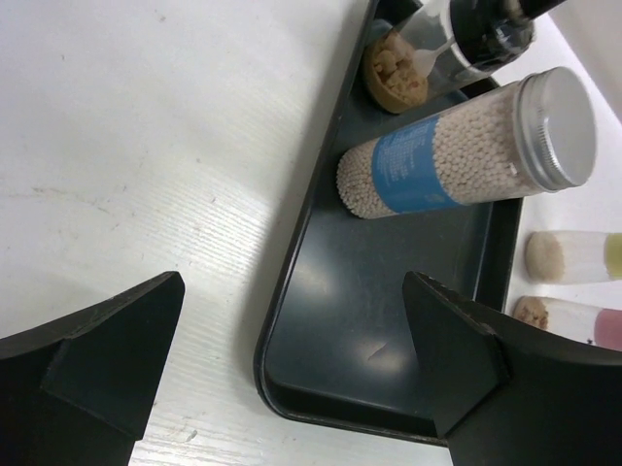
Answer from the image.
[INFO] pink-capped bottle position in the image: (573,323)
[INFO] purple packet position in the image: not in frame
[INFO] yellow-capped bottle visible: yes
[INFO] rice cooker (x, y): can't see any rice cooker
